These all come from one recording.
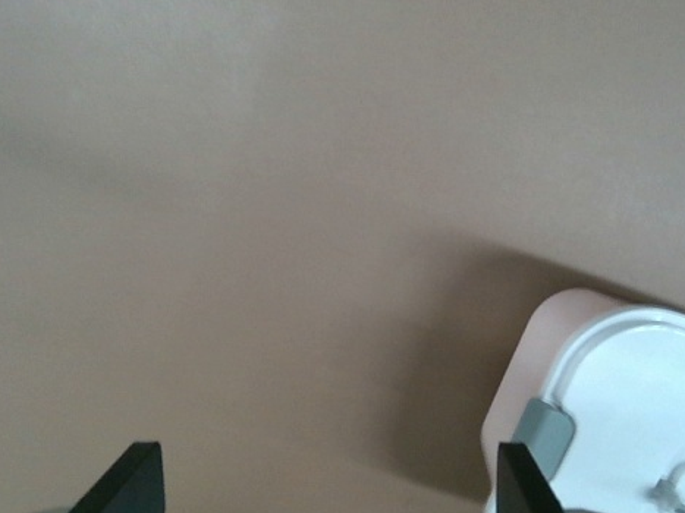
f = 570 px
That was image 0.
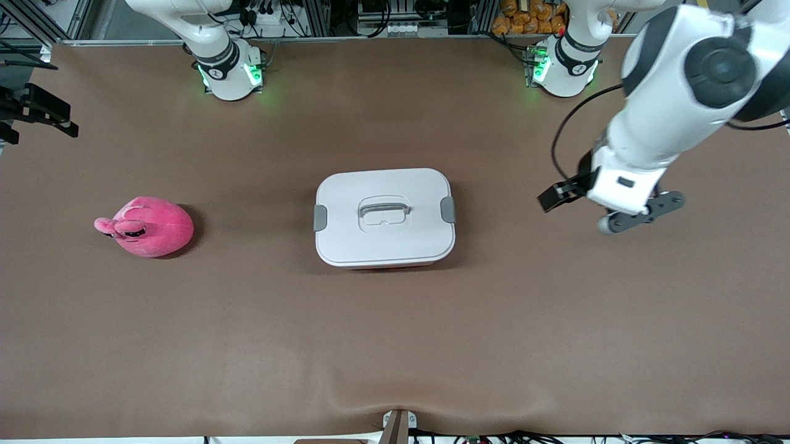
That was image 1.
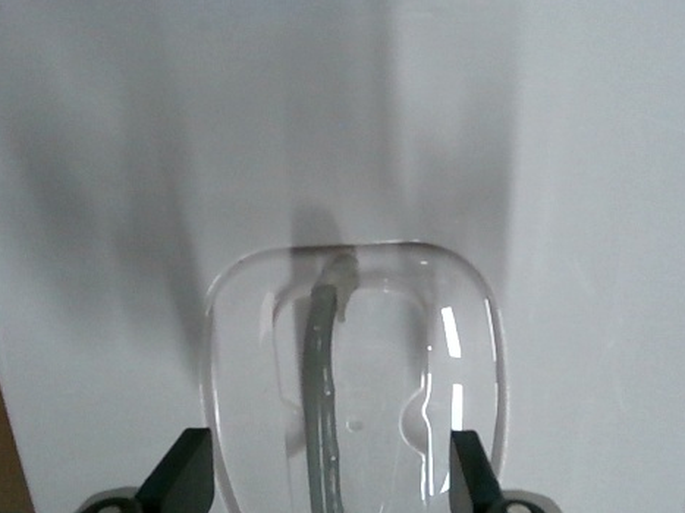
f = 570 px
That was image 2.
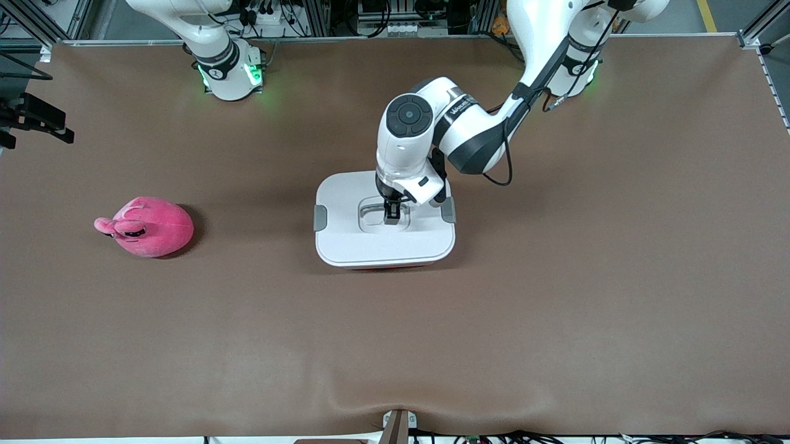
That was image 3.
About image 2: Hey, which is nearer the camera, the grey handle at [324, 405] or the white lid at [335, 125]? white lid
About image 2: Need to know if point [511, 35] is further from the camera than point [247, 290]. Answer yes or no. no
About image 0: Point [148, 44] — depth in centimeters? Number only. 48.9
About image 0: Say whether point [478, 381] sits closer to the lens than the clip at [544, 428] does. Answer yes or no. no
